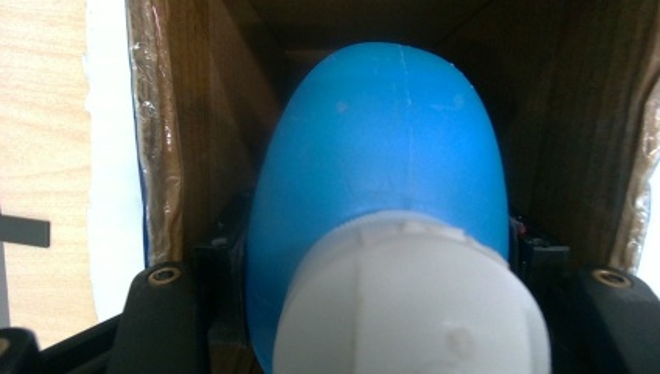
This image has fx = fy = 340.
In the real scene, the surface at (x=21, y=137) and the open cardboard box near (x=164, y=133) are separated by 26.6 centimetres, point to point.
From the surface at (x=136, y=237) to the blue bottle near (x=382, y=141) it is 23.6 centimetres.
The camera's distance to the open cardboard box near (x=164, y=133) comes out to 6.9 centimetres.
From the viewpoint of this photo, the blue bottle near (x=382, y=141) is 7.4 centimetres away.
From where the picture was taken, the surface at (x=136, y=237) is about 24.7 centimetres away.
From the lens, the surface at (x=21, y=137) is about 24.8 centimetres away.
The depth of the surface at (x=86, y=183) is 25.2 centimetres.
